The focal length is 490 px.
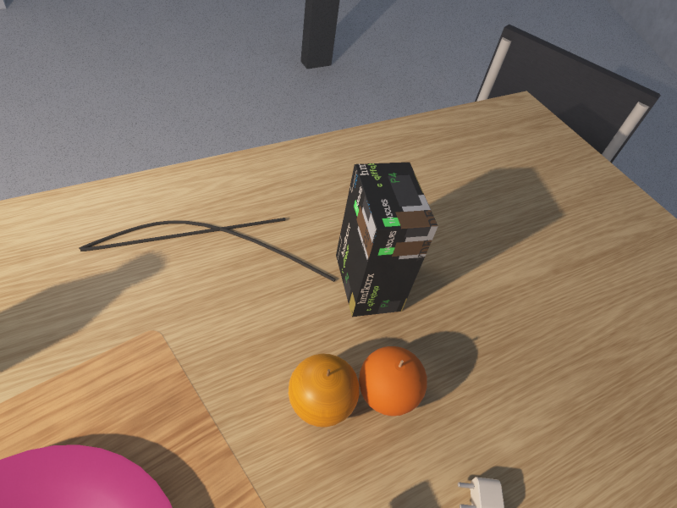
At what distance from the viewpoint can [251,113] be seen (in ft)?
7.57

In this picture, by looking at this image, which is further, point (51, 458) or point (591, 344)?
point (591, 344)

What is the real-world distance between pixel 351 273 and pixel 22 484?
363 mm

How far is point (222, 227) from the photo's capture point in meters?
0.64

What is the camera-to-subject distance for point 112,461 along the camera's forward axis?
43.0 centimetres

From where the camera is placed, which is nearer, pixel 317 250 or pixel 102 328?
pixel 102 328

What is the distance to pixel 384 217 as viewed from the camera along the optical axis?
47.3cm

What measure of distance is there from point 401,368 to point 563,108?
1128mm

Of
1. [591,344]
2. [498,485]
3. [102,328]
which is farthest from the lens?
[591,344]

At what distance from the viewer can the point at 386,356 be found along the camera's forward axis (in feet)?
1.59

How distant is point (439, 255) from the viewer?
2.166ft

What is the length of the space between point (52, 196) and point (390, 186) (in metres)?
0.44

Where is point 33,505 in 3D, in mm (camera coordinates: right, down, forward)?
(-256, 211, 413)

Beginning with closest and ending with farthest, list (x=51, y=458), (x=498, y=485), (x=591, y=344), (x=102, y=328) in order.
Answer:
(x=51, y=458) → (x=498, y=485) → (x=102, y=328) → (x=591, y=344)

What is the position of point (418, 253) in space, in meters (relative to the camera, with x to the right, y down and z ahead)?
(0.082, 0.000, 0.505)

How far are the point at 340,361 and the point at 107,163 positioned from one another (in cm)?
182.6

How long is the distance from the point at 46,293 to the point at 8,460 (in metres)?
0.19

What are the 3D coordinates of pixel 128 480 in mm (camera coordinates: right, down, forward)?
(-182, 196, 425)

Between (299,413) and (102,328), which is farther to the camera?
(102,328)

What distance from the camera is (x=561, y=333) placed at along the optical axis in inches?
23.84

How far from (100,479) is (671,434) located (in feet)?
1.91

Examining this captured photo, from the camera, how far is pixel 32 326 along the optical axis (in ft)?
1.71

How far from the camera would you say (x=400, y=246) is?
1.606 ft
